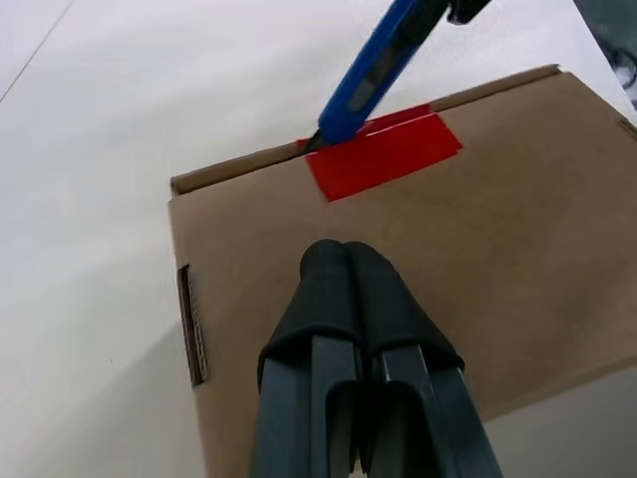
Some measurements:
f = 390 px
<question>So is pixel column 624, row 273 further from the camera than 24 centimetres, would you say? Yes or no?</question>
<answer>No</answer>
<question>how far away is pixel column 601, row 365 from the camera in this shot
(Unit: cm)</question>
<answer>8.7 centimetres from the camera.</answer>
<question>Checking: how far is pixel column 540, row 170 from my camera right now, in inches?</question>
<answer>Somewhere near 4.8 inches.</answer>
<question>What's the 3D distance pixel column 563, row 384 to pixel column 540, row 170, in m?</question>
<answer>The distance is about 0.066 metres.</answer>
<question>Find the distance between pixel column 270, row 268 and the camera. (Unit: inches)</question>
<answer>It's about 4.3 inches away.</answer>
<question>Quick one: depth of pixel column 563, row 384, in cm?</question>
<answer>About 8.6 centimetres from the camera.</answer>
